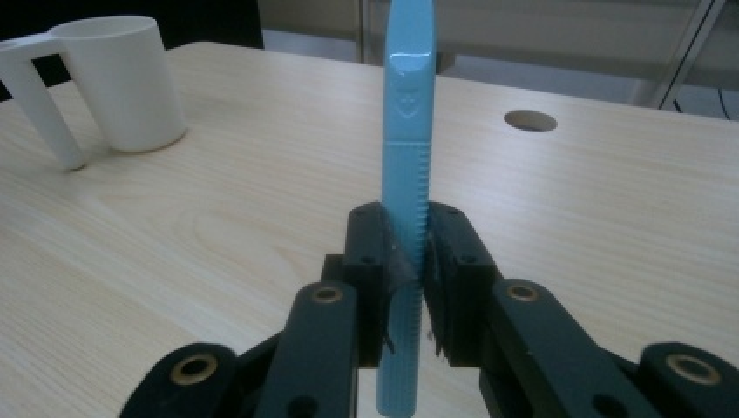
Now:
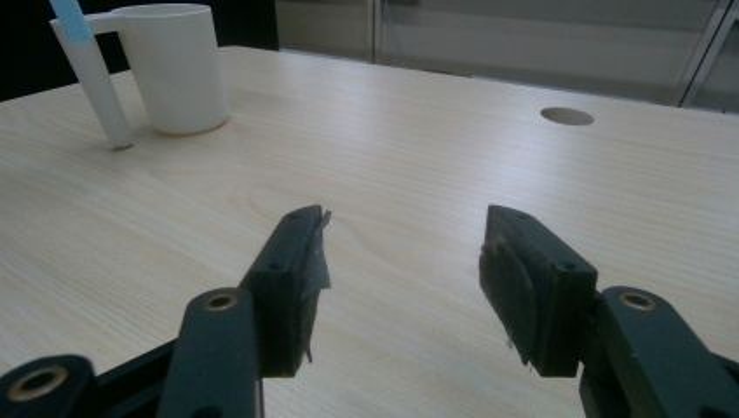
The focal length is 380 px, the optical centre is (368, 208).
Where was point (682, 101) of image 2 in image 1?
[673, 82]
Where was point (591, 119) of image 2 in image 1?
[555, 124]
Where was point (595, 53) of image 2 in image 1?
[586, 30]
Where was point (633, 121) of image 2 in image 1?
[597, 125]
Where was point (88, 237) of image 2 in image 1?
[27, 276]
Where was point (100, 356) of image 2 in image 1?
[22, 413]
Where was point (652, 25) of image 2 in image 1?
[645, 0]
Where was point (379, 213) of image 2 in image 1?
[321, 241]
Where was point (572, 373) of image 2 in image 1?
on the gripper
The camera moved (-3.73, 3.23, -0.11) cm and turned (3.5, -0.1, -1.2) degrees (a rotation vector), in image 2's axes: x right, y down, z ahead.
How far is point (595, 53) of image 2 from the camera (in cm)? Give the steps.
Match in image 1: (586, 30)
Lens distortion: small
Corrected for the turn = (586, 30) rotated by (-3.5, 0.1, 1.2) degrees = (585, 62)
Parallax in x = 585 - 595 = -10 px
Pixels from centre = 585 - 368 = 217 px
Depth = (focal length · move right - pixels from centre · move ahead) / parallax = (380 · (-3.73) - 217 · (-0.11)) / (-10) = (-1417.4 - (-23.87)) / (-10) = -1393.53 / (-10) = 139.4 cm
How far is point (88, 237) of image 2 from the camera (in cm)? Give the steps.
Match in image 1: (27, 276)
Lens distortion: small
Corrected for the turn = (27, 276) rotated by (-3.5, 0.1, 1.2) degrees = (22, 293)
Parallax in x = 22 - 88 = -66 px
Pixels from centre = 22 - 368 = -346 px
Depth = (focal length · move right - pixels from centre · move ahead) / parallax = (380 · (-3.73) - (-346) · (-0.11)) / (-66) = (-1417.4 - 38.06) / (-66) = -1455.46 / (-66) = 22.1 cm
